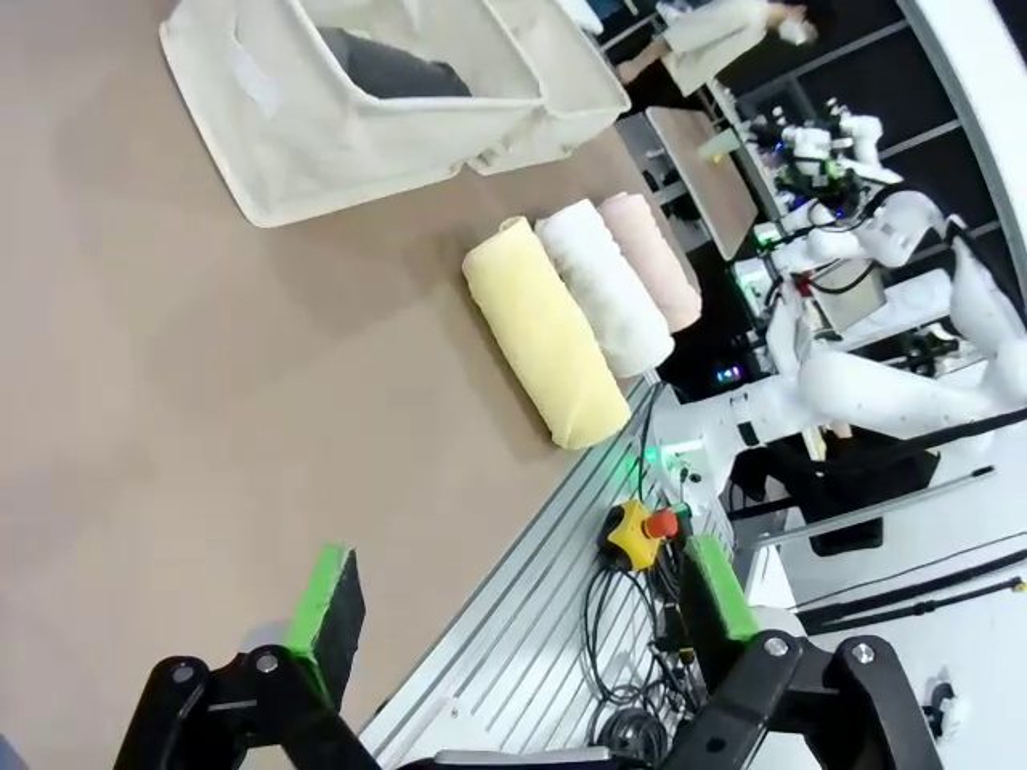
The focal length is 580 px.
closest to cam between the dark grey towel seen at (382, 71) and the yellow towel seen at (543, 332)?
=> The dark grey towel
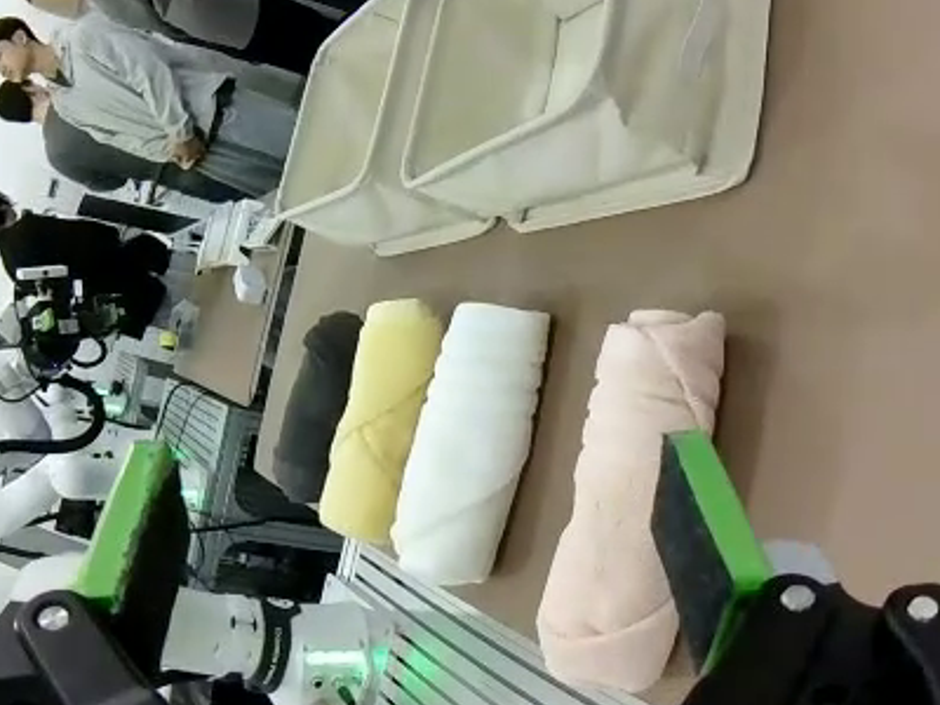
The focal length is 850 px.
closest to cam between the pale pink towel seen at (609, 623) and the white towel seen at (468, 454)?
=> The pale pink towel
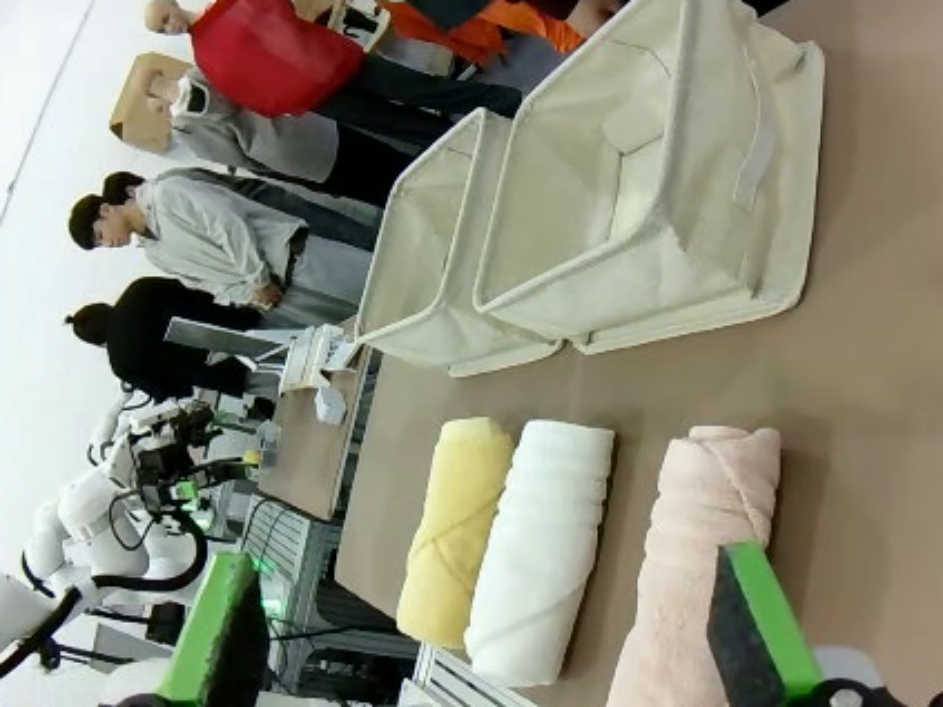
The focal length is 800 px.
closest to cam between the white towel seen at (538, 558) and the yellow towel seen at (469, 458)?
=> The white towel
